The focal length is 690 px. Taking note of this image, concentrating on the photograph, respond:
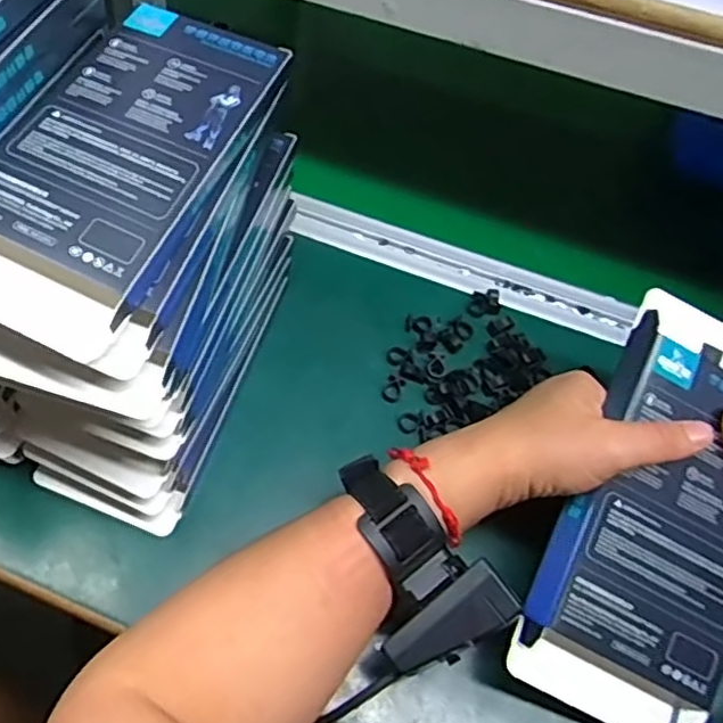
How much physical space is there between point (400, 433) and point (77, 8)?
322mm

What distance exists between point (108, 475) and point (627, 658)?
0.944 ft

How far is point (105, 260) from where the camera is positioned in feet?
0.937

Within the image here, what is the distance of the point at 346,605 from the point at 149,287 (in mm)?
183

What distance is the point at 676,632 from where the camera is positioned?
15.35 inches

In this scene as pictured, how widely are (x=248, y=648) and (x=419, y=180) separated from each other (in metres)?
0.601

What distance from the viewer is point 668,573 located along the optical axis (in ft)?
1.284

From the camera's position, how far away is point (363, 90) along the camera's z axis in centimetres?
76.1

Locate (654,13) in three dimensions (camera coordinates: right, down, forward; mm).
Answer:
(155, -187, 364)

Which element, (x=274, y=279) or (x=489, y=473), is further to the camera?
(x=274, y=279)

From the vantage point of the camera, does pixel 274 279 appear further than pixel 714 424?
Yes

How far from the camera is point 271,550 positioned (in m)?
0.364

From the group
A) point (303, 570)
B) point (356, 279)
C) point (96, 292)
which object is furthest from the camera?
point (356, 279)

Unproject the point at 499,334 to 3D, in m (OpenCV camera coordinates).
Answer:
(0.098, -0.022, 0.514)

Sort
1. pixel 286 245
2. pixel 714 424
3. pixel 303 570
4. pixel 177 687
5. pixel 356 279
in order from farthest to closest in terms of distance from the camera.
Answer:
pixel 356 279, pixel 286 245, pixel 714 424, pixel 303 570, pixel 177 687

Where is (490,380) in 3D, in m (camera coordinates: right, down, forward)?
(0.087, 0.011, 0.495)

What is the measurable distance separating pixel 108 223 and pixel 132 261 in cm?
2.3

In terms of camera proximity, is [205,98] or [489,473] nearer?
[205,98]

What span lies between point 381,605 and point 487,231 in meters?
0.331

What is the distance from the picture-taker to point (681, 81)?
394mm

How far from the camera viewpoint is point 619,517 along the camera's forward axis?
38.7 cm

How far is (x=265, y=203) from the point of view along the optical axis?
0.412 meters

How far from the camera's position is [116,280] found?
28.3 centimetres
